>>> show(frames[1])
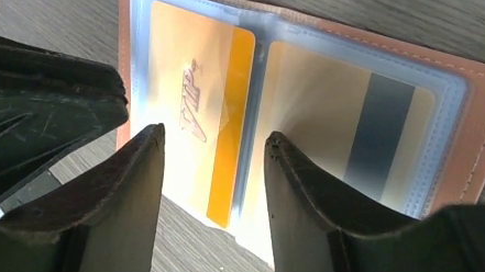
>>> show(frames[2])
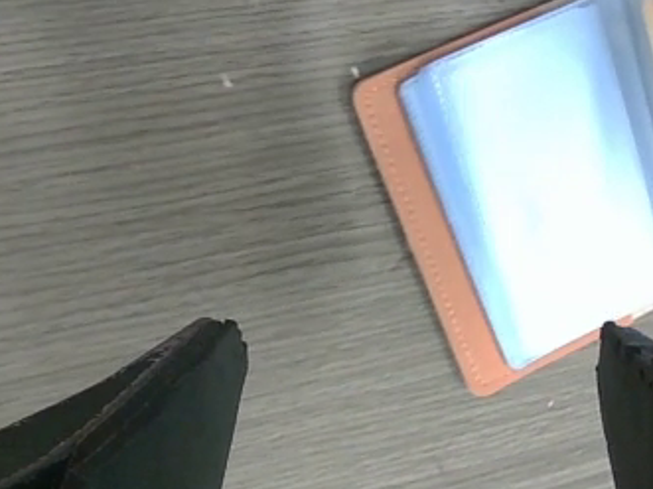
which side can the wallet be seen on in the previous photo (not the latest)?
Right.
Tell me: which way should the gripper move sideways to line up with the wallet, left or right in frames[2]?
Right.
